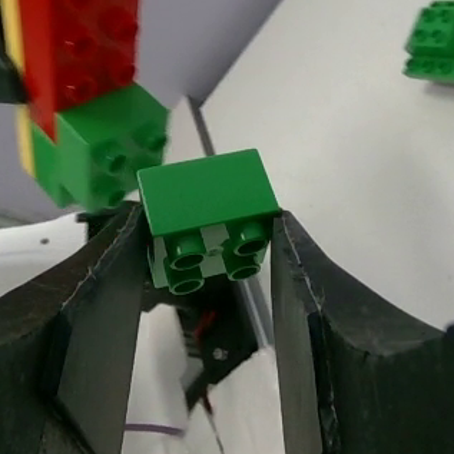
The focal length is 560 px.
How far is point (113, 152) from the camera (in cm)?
17.1
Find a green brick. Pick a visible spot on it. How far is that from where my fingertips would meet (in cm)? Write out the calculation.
Where the fingertips would meet: at (208, 221), depth: about 14.9 cm
Green brick: at (212, 205), depth: about 13.9 cm
Ahead = object depth - fingertip depth = 13.9 - 14.9 = -1.0 cm
Right of the fingertips: about 0.1 cm
Down from the fingertips: about -0.5 cm
Total distance = sqrt(ahead^2 + right^2 + down^2) = sqrt((-1.0)^2 + 0.1^2 + (-0.5)^2) = 1.1 cm
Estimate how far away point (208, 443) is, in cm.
52.3
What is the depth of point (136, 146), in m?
0.177
